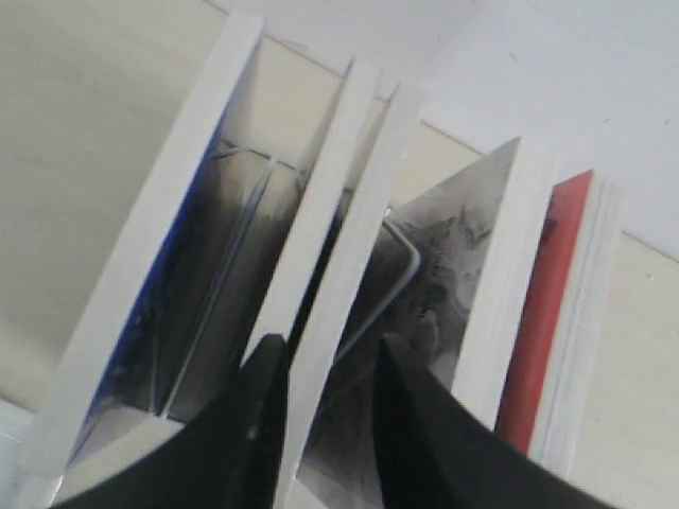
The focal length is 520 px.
[request] Give me the difference in range between pixel (37, 488) and the blue book at (136, 319), the first being farther.
[A] 14.3 centimetres
[B] 5.7 centimetres
[C] 9.0 centimetres
[D] 3.6 centimetres
[reply] A
[request] Is pixel (399, 198) or is pixel (341, 328) the farther one from the camera?
[A] pixel (341, 328)
[B] pixel (399, 198)
[reply] B
[request] For pixel (557, 35) and pixel (504, 157), whose distance to the camera is larger?
[A] pixel (504, 157)
[B] pixel (557, 35)
[reply] B
[request] What's the depth to pixel (296, 285)?
[A] 12.8 centimetres
[B] 8.1 centimetres
[C] 5.1 centimetres
[reply] A
[request] If I'm looking through this camera, how far away is pixel (593, 86)?
[A] 48.4 centimetres
[B] 21.4 centimetres
[C] 32.2 centimetres
[D] 72.7 centimetres
[reply] C
[request] Distance between the blue book at (136, 319) and pixel (593, 86) please
[A] 29.5 centimetres
[B] 42.8 centimetres
[C] 62.1 centimetres
[reply] A
